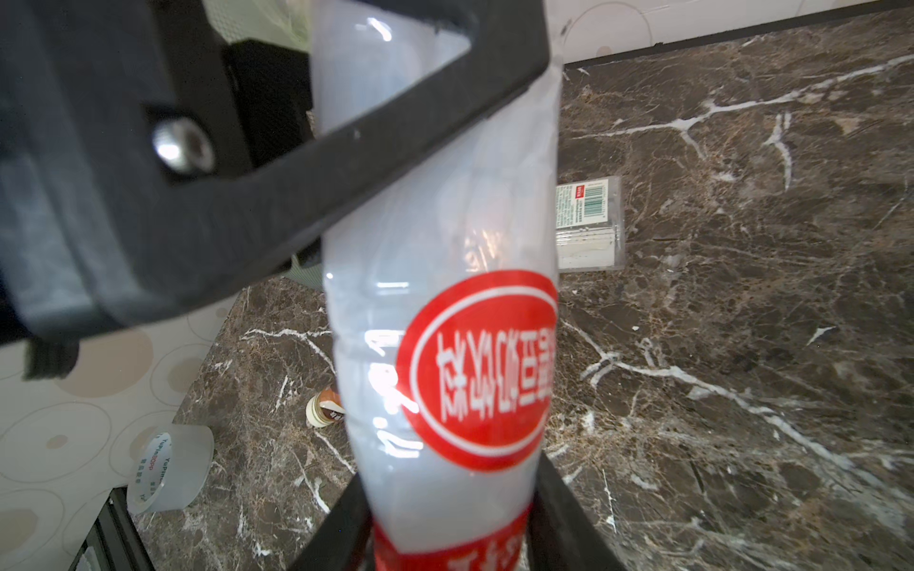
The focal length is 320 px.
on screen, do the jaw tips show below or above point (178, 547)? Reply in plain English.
The jaw tips appear above point (178, 547) in the picture.
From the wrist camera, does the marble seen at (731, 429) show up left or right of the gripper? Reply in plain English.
From the hand's current position, the marble seen at (731, 429) is to the right.
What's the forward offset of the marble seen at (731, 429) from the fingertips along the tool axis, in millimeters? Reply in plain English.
To be level with the marble seen at (731, 429), the gripper must still advance 83 mm.
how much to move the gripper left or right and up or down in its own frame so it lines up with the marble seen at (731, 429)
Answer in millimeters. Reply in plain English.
The sideways and vertical offset from the gripper's axis to the marble seen at (731, 429) is 177 mm to the right and 82 mm down.
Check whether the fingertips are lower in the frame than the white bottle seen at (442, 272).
Yes.
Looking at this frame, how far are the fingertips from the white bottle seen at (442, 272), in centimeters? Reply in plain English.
Measured at the fingertips, my distance to the white bottle seen at (442, 272) is 6.4 cm.
